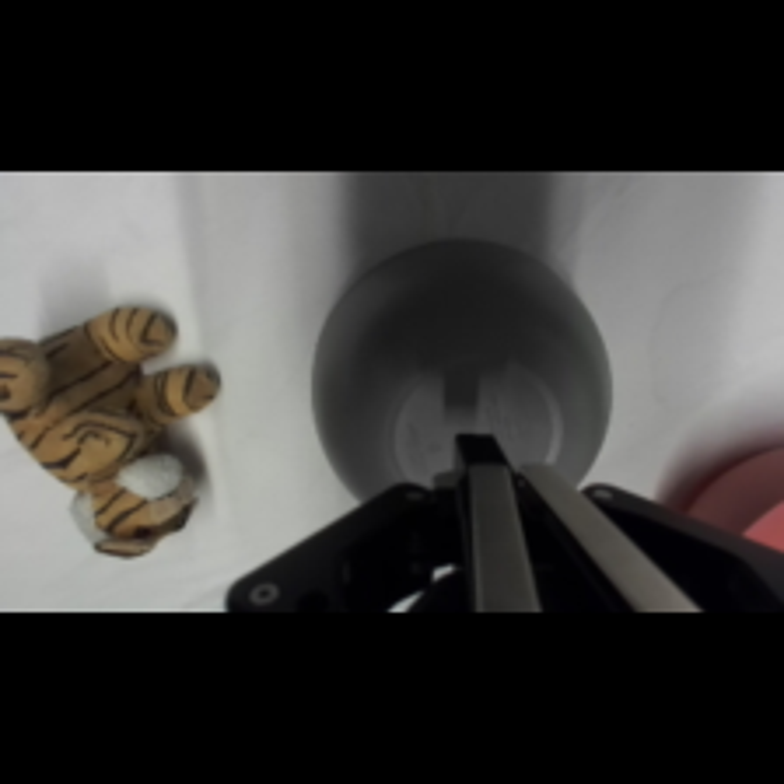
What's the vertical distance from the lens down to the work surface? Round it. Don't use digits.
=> Twenty-five centimetres.
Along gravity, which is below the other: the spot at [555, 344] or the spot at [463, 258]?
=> The spot at [463, 258].
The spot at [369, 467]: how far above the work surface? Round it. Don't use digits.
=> Six centimetres.
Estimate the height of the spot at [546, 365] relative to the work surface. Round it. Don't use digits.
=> Six centimetres.
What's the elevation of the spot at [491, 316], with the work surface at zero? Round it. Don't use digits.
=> Five centimetres.
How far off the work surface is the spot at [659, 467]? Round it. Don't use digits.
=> Zero centimetres.
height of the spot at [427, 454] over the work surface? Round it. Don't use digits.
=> Six centimetres.
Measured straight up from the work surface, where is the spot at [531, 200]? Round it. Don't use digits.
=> Zero centimetres.
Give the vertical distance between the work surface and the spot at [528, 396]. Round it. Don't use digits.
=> Six centimetres.
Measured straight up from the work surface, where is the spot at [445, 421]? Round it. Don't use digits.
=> Six centimetres.
